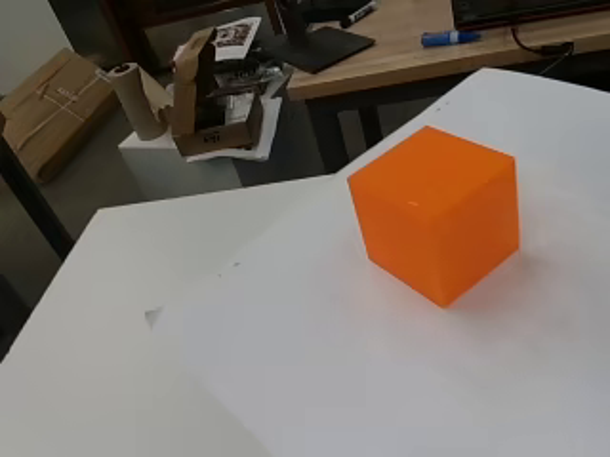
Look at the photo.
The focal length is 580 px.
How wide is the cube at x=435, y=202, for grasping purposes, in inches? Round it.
About 3 inches
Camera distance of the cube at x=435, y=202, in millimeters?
About 225 millimeters
